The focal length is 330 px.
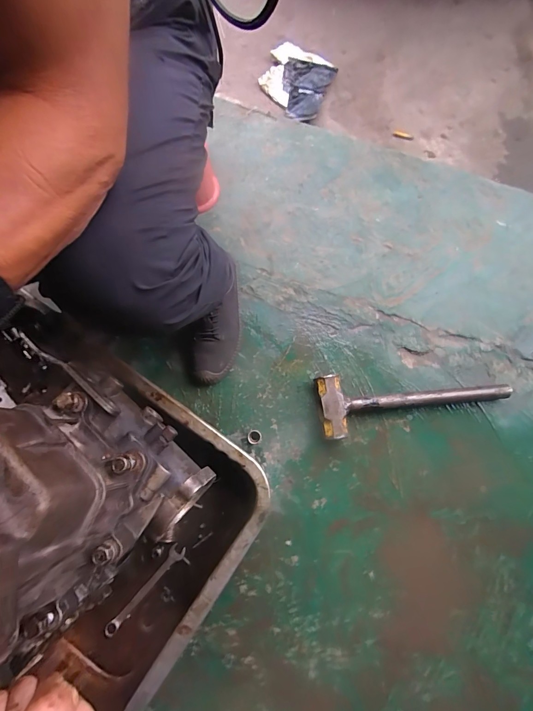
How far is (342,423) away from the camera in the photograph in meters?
0.570

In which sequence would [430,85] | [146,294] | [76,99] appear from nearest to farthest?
1. [76,99]
2. [146,294]
3. [430,85]

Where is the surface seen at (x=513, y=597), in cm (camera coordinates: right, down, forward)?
(41.6, 40.8, 55.1)

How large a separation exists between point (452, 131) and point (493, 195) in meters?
0.417

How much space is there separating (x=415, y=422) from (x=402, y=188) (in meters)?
0.523

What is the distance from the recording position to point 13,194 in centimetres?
15.4

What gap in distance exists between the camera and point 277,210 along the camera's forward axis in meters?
0.696

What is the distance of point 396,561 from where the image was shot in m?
0.562

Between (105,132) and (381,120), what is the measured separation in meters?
1.029

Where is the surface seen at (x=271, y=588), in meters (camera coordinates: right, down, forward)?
(0.008, 0.392, 0.551)

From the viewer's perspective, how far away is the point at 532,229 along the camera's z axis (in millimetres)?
668

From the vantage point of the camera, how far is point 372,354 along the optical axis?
0.642m

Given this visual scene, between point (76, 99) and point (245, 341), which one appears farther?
point (245, 341)

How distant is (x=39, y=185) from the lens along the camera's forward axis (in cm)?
15.9

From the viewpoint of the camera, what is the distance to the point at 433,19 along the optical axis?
1061mm

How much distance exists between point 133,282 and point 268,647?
0.611 m

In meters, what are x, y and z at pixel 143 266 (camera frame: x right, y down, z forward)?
(-0.085, -0.062, 0.227)

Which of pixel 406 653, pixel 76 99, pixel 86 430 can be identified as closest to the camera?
pixel 76 99

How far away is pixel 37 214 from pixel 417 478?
0.653 meters

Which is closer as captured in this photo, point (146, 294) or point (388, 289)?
point (146, 294)

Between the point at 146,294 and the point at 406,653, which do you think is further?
the point at 406,653

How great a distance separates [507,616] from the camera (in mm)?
545

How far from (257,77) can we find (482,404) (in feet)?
3.302
